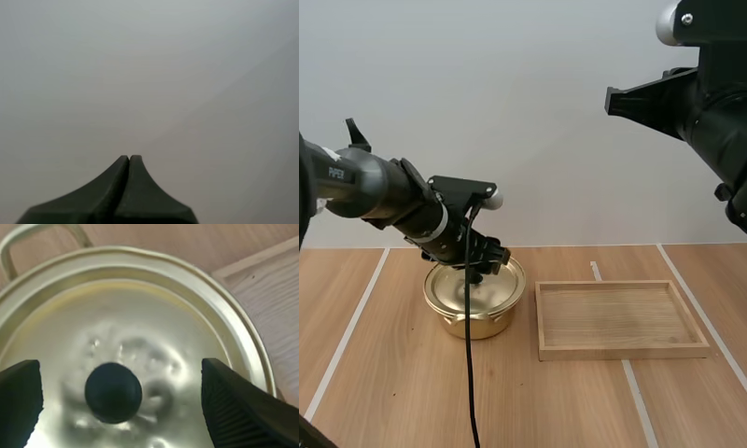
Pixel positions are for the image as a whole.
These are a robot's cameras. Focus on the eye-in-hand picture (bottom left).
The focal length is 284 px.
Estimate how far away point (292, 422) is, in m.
0.06
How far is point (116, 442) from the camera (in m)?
0.14
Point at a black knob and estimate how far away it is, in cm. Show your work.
Location: (113, 393)
Edges: (96, 367), (130, 418)
Apparent span = √((130 − 96)² + (418 − 367)²) = 61 px
Physical span ≈ 2.8 cm
Depth = focal length × physical span ÷ apparent span = 284 × 2.8 ÷ 61 = 13.0 cm
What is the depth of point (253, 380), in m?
0.15
